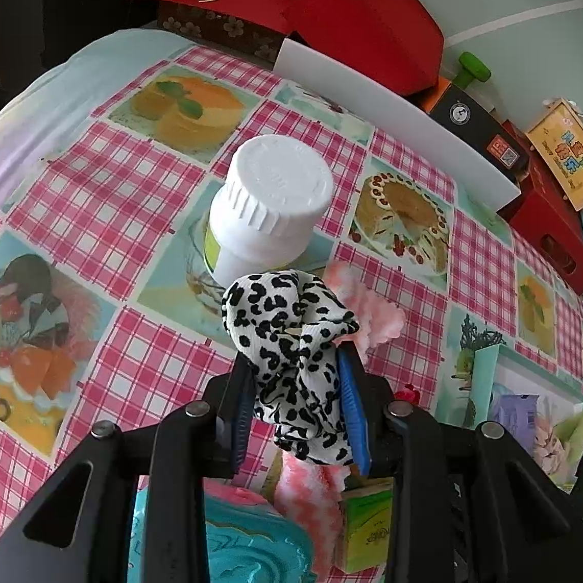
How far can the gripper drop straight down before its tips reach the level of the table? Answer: around 70 millimeters
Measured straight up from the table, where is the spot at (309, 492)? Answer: around 30 millimeters
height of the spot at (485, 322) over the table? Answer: around 0 millimeters
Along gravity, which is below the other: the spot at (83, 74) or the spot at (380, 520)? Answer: the spot at (83, 74)
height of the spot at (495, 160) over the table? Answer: around 33 millimeters
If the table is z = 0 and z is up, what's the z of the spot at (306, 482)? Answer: around 30 millimeters
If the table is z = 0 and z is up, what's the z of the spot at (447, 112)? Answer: around 47 millimeters
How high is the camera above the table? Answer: around 197 millimeters
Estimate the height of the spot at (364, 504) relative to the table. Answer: around 27 millimeters
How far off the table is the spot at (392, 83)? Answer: around 34 millimeters
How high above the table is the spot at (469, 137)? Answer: around 36 millimeters
